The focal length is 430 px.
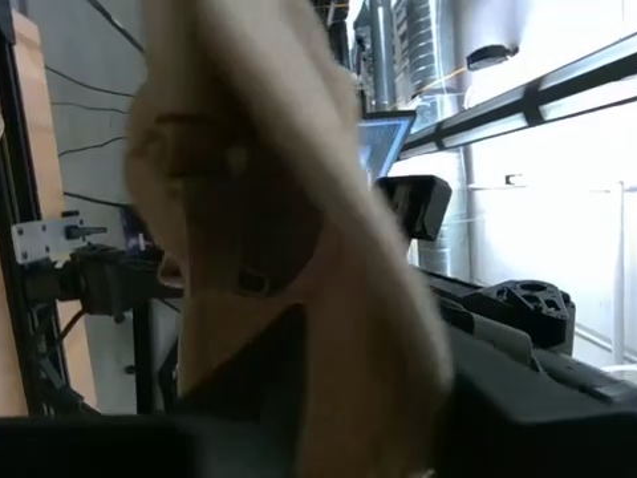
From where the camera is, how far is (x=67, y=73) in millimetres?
2588

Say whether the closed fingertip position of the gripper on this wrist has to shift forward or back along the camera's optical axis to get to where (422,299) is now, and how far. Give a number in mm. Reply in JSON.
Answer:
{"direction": "back", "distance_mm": 31}

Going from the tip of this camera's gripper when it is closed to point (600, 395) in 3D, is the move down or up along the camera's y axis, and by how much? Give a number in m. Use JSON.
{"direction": "down", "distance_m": 0.059}

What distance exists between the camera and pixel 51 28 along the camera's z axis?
8.020 feet

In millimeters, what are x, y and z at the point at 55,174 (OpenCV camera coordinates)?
(-424, -104, 676)

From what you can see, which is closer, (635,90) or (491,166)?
(635,90)

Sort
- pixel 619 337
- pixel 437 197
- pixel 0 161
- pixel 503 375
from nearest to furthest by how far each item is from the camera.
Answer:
1. pixel 503 375
2. pixel 437 197
3. pixel 0 161
4. pixel 619 337

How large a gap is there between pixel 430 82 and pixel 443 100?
0.225 meters

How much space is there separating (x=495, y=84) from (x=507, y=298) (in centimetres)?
344.1

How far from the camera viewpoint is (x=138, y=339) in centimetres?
92.1

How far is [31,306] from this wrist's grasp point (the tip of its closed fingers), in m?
0.598

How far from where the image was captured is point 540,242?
10.026 feet

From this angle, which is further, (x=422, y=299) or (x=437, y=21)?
(x=437, y=21)

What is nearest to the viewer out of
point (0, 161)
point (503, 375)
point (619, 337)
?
point (503, 375)

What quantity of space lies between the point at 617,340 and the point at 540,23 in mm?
2001

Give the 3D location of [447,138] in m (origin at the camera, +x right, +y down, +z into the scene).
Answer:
(0.841, -0.651, 2.826)

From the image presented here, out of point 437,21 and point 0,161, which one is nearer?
point 0,161

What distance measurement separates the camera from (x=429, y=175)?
24.5 cm

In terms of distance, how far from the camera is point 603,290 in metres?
2.547

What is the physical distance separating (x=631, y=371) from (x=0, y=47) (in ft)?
9.607

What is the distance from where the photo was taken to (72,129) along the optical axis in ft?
8.480

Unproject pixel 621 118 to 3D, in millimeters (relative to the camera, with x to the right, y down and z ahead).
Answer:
(1599, -633, 2300)

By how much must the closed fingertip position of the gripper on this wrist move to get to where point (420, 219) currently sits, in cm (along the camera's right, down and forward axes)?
(4.9, -3.1, 13.2)

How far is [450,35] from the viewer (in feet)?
12.612

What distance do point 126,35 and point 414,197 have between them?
4.230 m

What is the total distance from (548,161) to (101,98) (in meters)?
3.139

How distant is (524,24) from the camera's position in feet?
9.605
